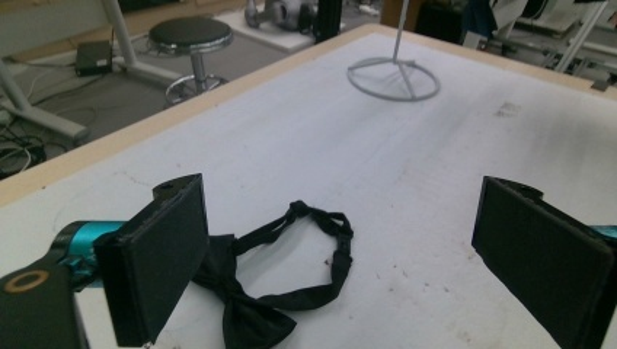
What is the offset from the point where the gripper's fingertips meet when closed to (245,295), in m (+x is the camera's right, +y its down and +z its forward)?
(-0.050, 0.071, 0.089)

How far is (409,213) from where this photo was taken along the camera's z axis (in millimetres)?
284

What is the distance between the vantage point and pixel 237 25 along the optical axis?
7.989 ft

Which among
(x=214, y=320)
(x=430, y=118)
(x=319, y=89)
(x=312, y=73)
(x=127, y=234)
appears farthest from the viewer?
(x=312, y=73)

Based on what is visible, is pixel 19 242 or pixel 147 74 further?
pixel 147 74

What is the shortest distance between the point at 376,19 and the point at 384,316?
2894 mm

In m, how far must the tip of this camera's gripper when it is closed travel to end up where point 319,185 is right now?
0.19

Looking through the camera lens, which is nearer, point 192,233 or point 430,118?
point 192,233

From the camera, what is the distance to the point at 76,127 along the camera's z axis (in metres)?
1.34

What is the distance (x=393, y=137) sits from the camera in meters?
0.37

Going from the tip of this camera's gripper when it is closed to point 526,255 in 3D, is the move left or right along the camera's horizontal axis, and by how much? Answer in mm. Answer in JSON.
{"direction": "right", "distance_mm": 39}

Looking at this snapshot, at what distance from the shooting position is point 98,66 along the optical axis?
1.82 metres

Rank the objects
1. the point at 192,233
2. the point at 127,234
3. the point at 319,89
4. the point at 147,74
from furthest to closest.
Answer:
the point at 147,74
the point at 319,89
the point at 192,233
the point at 127,234

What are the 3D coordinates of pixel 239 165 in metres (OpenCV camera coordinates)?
(-0.071, -0.010, 0.323)

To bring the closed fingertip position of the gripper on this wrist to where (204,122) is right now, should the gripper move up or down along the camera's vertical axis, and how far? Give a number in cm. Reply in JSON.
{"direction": "up", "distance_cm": 6.9}

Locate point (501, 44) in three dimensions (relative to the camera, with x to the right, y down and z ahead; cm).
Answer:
(144.4, -97.7, 235.0)

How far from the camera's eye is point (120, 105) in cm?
159.7

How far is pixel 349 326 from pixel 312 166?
6.38 inches

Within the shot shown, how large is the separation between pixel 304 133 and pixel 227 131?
0.09 m

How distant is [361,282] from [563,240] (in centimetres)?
18.4

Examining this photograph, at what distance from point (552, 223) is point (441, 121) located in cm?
36.5

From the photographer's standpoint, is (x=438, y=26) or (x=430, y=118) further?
(x=438, y=26)

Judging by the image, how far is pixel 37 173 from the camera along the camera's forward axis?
329mm

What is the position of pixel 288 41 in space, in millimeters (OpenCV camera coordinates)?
(-139, -930, 2201)

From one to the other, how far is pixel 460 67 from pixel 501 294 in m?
0.41

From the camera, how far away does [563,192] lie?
1.021ft

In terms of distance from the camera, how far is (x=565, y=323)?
60 mm
